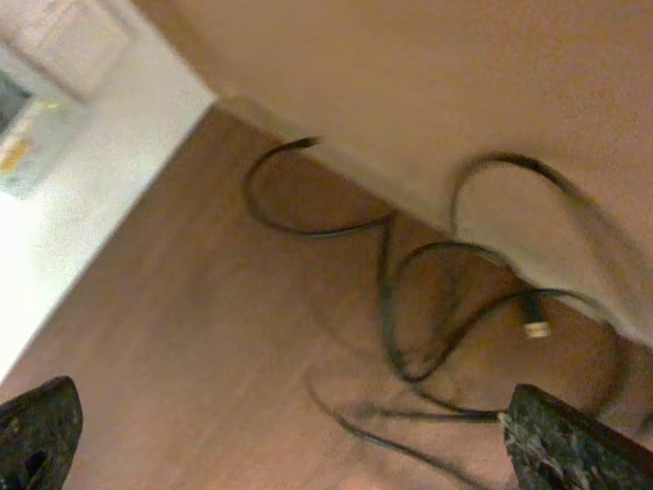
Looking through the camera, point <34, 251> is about 505 mm away.
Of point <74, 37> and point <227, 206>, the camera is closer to point <74, 37>.
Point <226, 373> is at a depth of 469 mm.
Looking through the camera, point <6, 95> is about 394 mm away.
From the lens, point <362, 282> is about 460 mm away.
